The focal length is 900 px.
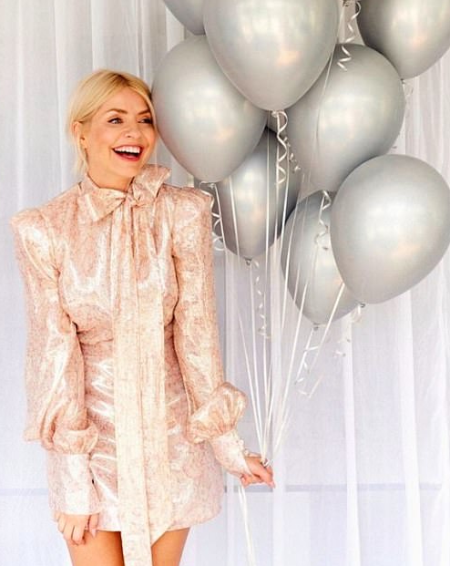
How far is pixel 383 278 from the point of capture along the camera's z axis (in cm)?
155

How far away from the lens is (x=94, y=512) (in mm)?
1667

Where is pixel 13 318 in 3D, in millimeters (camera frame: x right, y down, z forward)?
(-489, 82, 2091)

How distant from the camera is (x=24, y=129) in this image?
80.7 inches

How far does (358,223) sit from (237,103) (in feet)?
0.98

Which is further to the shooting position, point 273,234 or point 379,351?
point 379,351

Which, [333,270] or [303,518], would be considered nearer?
[333,270]

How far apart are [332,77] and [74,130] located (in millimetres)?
504

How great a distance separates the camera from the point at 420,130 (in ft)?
6.80

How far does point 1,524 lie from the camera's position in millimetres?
2115

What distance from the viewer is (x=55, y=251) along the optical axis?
1654 mm

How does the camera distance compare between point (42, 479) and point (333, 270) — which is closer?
point (333, 270)

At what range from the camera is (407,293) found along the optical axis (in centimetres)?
206

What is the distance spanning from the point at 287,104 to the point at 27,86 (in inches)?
30.4

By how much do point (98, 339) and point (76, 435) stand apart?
0.18 m

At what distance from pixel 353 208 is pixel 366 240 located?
0.20 ft

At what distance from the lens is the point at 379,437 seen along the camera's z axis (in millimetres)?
2131

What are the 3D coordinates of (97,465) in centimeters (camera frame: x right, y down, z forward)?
(-24, 34, 169)

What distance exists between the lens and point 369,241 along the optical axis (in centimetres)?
152

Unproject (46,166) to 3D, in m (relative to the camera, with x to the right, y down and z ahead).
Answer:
(-0.41, -0.27, 2.07)

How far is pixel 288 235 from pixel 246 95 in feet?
1.11
